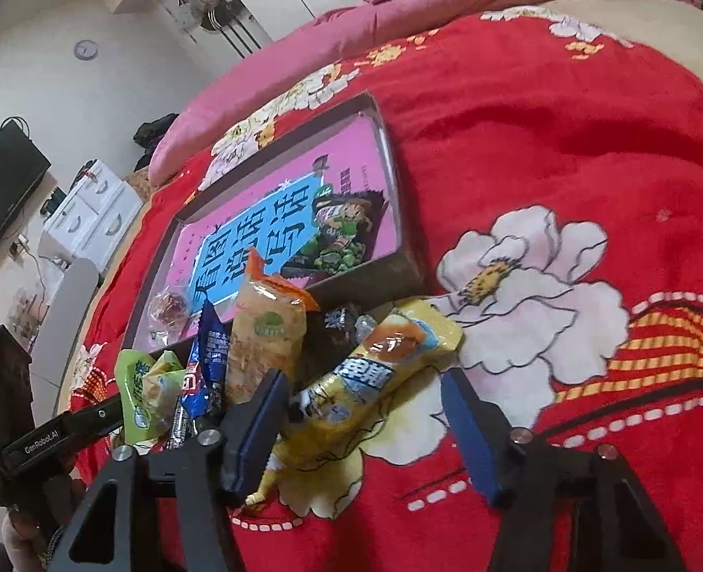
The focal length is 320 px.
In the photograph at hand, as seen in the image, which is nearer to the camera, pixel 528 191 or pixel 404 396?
pixel 404 396

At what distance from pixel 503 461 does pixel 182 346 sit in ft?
0.67

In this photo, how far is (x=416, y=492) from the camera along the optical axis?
0.10 m

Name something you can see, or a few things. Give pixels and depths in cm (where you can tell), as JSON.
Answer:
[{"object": "yellow snack bar", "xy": [371, 379], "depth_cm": 11.8}, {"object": "wall clock", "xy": [86, 50]}]

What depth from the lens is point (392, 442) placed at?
4.55 inches

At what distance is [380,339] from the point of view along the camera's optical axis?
12.4 cm

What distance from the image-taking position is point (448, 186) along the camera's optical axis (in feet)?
0.60

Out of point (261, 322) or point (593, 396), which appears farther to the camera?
point (261, 322)

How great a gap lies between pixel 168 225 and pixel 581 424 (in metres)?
0.46

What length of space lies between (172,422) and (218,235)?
21.3 cm

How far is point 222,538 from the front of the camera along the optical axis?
0.04 meters

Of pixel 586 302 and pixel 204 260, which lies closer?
pixel 586 302

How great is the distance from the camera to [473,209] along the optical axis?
0.530 feet

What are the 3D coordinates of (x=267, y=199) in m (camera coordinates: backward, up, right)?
(-0.301, 0.087, -0.085)

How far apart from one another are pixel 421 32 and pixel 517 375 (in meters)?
0.67

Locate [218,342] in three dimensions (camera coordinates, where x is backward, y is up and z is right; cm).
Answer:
(-16.3, -3.1, -7.5)

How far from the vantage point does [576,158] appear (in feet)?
0.50

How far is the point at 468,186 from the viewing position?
0.17 m
